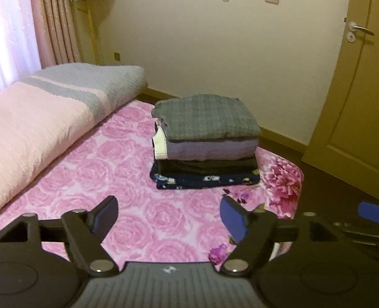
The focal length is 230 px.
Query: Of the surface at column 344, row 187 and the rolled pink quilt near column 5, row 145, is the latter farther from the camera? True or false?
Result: False.
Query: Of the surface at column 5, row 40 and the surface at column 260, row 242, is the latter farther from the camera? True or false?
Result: False.
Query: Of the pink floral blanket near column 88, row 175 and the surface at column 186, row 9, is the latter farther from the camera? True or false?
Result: True.
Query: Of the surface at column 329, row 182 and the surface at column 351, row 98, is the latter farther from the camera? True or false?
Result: False.
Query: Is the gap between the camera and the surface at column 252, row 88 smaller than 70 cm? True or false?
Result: False.
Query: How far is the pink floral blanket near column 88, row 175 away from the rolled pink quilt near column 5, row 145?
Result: 36.2 cm.
